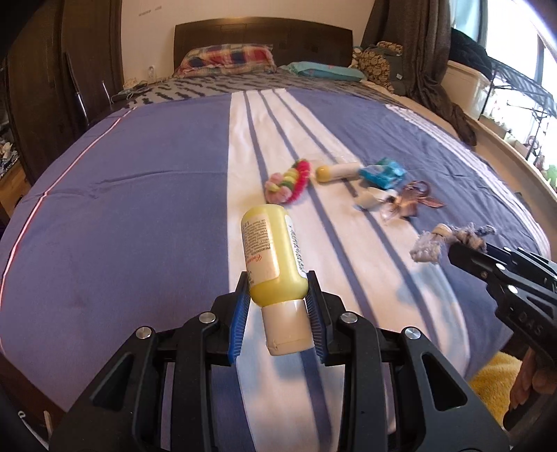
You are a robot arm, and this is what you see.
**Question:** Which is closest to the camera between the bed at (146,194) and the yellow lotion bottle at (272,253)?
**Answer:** yellow lotion bottle

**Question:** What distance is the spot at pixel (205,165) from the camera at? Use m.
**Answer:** 0.286

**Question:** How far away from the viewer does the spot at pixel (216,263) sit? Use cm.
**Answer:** 17.5

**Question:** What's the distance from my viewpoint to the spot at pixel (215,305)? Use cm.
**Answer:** 8.9

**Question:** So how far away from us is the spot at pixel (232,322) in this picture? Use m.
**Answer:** 0.075

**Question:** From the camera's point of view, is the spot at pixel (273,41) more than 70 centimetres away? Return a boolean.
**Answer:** True

